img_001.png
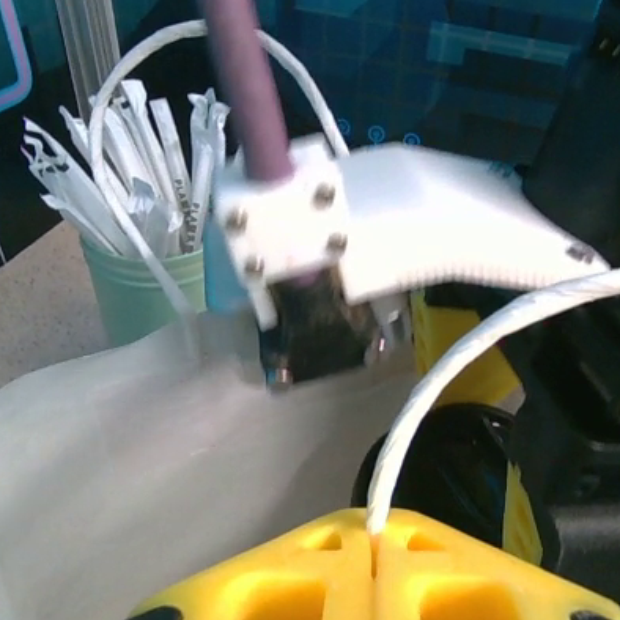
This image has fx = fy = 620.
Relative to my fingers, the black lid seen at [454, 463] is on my right.
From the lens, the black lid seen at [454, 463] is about 202 mm away.
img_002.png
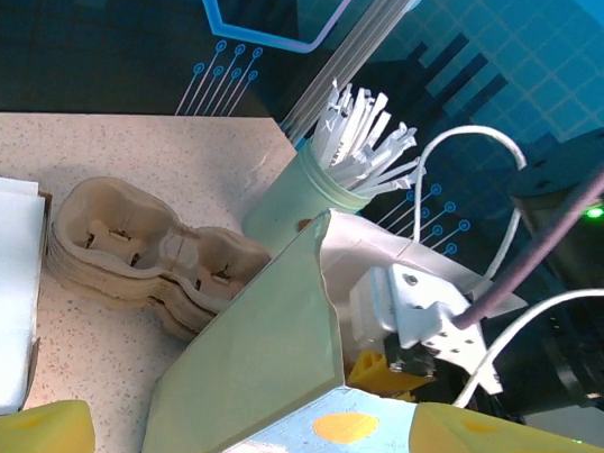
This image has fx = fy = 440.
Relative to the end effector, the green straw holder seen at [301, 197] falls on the right.
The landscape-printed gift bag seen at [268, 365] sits 134 mm from the gripper's fingertips.
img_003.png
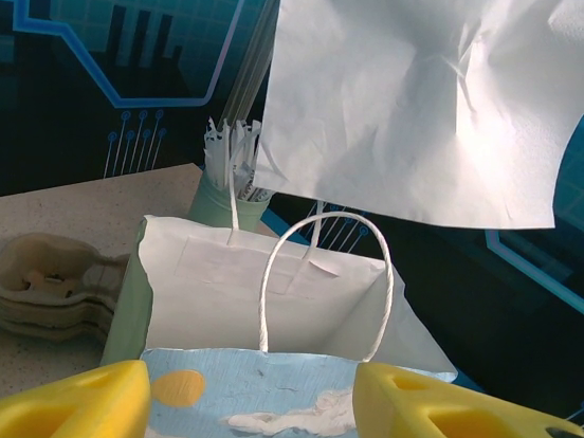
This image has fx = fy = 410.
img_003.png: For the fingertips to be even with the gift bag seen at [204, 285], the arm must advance 207 mm.
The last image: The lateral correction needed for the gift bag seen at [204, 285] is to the left.
